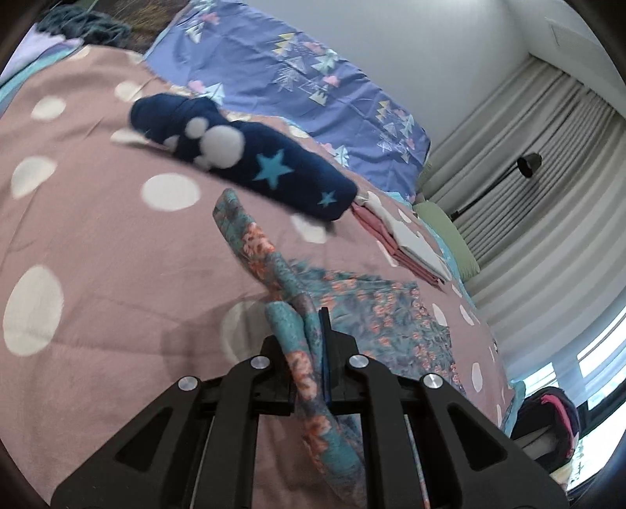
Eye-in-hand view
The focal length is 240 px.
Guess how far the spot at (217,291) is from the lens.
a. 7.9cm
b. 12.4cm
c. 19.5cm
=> c. 19.5cm
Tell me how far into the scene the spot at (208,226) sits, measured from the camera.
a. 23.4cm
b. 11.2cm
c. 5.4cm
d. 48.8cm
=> a. 23.4cm
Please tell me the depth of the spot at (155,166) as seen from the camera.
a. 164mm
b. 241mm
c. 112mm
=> b. 241mm
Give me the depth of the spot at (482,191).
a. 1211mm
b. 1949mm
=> a. 1211mm
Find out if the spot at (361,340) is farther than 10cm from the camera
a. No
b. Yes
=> b. Yes
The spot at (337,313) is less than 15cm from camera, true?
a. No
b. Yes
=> a. No
